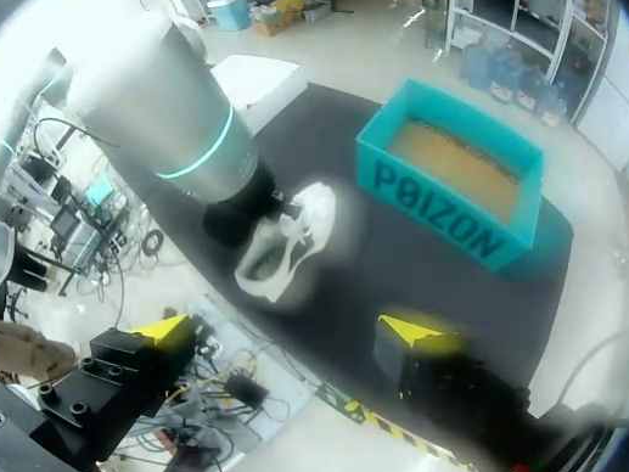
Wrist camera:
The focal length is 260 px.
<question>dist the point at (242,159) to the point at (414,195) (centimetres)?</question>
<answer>37.7 cm.</answer>
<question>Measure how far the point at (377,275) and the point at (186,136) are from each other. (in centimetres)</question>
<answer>45.6 cm.</answer>
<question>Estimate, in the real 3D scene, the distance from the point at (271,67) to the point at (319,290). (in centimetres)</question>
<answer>74.4 cm.</answer>
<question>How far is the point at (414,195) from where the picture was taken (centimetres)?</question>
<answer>49.2 cm.</answer>
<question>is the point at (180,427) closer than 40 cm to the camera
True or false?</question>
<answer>False.</answer>
